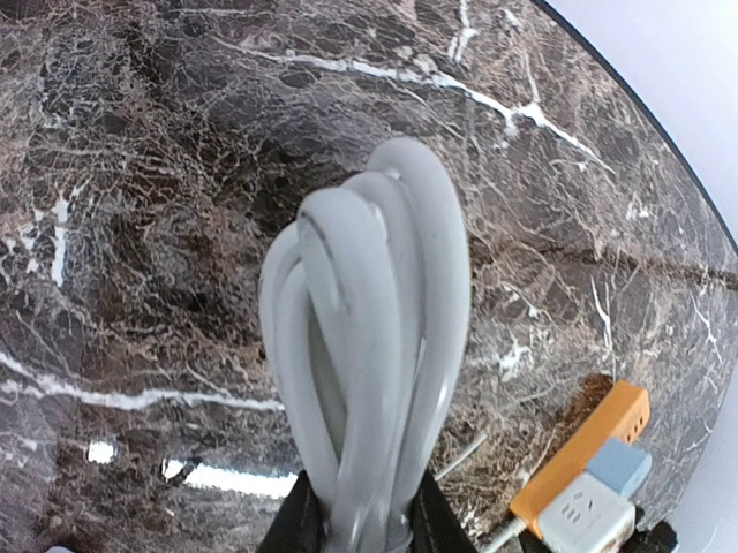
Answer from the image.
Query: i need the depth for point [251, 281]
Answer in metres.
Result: 0.177 m
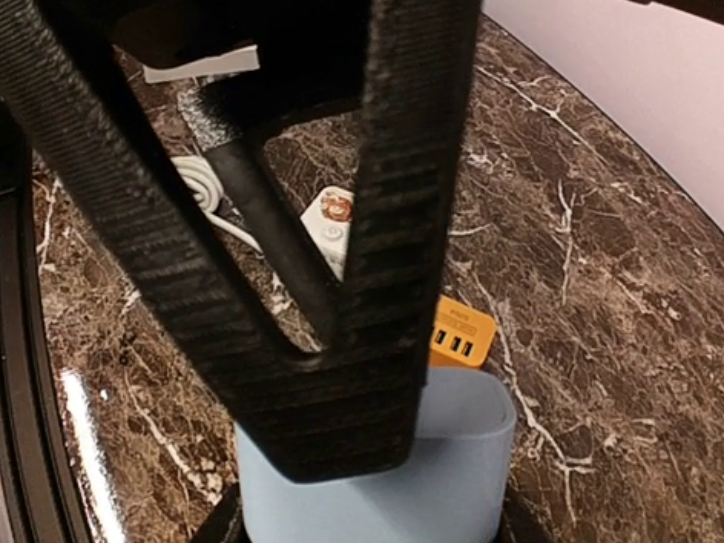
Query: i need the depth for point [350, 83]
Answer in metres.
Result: 0.111 m
